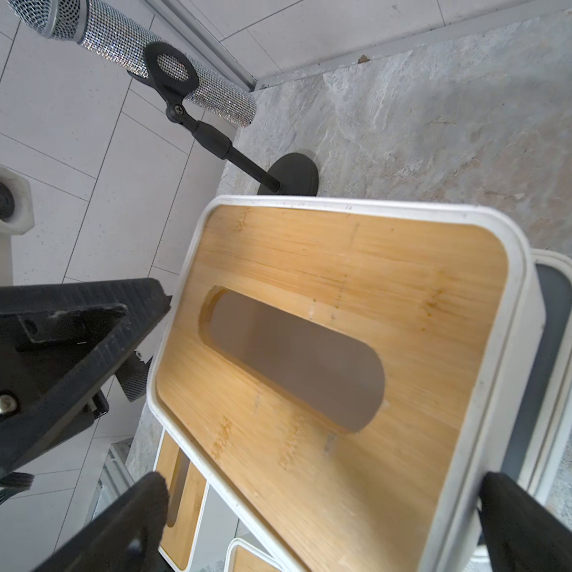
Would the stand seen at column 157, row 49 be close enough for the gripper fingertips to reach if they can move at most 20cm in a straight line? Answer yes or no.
no
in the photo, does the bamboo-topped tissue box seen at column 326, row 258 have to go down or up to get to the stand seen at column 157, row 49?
up
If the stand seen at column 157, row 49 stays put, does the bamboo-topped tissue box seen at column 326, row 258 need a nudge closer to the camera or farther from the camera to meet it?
farther
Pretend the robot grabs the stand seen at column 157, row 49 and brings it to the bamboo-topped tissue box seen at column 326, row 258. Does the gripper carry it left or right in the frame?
right
